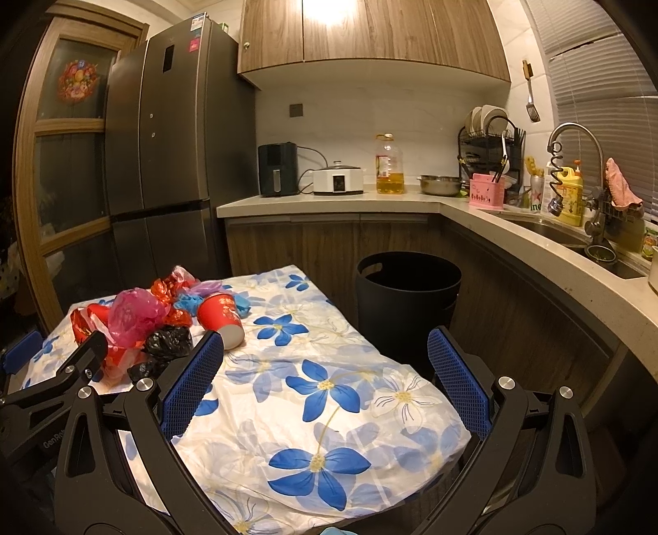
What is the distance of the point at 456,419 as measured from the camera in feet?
0.770

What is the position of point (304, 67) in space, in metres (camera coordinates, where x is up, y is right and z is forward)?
(1.037, -0.113, 1.039)

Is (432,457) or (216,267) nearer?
(432,457)

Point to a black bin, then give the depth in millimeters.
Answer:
(407, 304), 409 millimeters

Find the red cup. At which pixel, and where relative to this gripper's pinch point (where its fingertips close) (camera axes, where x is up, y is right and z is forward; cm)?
[220,319], offset (-5.3, -16.5, 22.9)

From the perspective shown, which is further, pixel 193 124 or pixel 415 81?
pixel 415 81

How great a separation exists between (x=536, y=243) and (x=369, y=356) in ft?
1.247

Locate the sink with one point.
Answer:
(567, 239)

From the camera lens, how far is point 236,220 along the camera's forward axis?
1077 mm

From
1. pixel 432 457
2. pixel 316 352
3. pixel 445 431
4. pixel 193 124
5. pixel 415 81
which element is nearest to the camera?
pixel 432 457

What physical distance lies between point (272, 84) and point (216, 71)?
0.514m

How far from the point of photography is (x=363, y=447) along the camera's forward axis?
223 mm

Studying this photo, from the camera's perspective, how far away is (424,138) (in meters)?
1.355

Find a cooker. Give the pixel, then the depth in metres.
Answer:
(336, 180), 1.194 metres

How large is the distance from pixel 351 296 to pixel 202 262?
0.695 metres

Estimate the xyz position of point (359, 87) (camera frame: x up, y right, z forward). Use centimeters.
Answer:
(109.6, 20.7, 128.3)

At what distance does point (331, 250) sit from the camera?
3.542 ft

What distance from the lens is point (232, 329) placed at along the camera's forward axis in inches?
14.05

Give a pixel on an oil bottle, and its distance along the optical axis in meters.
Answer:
(388, 165), 1.237 meters

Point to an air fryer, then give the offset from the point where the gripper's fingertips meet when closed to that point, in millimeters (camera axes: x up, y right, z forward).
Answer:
[277, 169], offset (535, -263, 1140)

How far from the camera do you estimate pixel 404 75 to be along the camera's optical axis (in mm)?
1110

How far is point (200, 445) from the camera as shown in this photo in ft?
0.674

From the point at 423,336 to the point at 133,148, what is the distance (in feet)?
4.537
